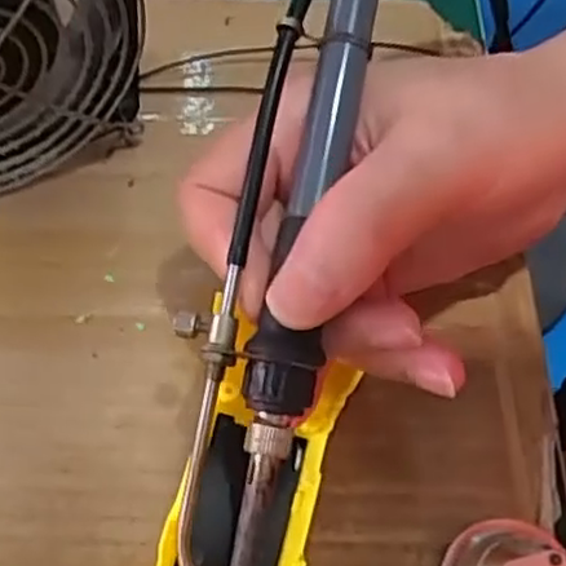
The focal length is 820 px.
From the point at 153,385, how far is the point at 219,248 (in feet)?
0.219

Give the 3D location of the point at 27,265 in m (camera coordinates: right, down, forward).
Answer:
(-0.094, -0.007, 0.297)

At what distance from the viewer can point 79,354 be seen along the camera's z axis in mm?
282

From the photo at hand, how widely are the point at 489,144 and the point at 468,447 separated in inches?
4.24

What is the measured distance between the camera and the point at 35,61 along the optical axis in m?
0.267

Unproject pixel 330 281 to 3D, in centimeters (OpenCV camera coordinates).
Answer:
(1.1, 0.0, 21.4)

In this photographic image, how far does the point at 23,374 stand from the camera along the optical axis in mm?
275

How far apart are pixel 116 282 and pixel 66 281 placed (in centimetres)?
1.9

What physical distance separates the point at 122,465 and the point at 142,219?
98mm

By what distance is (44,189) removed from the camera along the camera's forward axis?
12.33 inches

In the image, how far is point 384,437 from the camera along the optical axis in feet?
0.922

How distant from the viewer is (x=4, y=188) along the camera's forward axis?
1.002 ft

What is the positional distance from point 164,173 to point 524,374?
151 mm

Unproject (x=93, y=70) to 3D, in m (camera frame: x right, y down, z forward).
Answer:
(-0.065, -0.072, 0.283)

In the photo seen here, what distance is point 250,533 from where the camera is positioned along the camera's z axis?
0.720 ft

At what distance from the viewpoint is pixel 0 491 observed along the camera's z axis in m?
0.252

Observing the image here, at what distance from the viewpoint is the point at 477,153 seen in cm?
22.5

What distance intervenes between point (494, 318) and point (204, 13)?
18.1 cm
